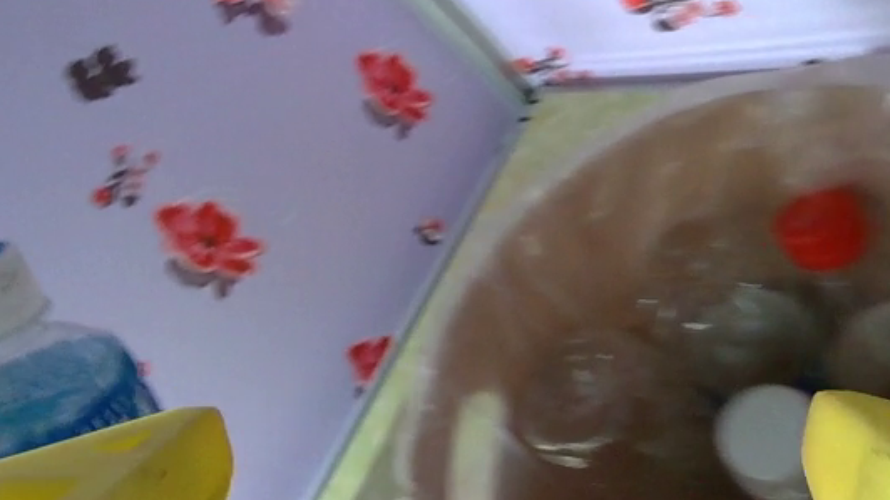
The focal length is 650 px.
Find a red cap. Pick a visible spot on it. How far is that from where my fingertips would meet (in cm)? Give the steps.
Where the fingertips would meet: pixel (515, 431), depth: about 9.3 cm
Red cap: pixel (820, 229), depth: about 23.9 cm
Ahead = object depth - fingertip depth = 23.9 - 9.3 = 14.6 cm
Right of the fingertips: about 11.5 cm
Down from the fingertips: about -1.7 cm
Distance = sqrt(ahead^2 + right^2 + down^2) = sqrt(14.6^2 + 11.5^2 + (-1.7)^2) = 18.7 cm
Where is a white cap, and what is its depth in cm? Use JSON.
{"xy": [760, 425], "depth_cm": 24.3}
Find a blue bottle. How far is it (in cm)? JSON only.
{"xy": [47, 383], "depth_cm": 19.3}
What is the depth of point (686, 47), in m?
0.669
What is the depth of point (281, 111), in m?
0.717
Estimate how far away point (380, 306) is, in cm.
81.6
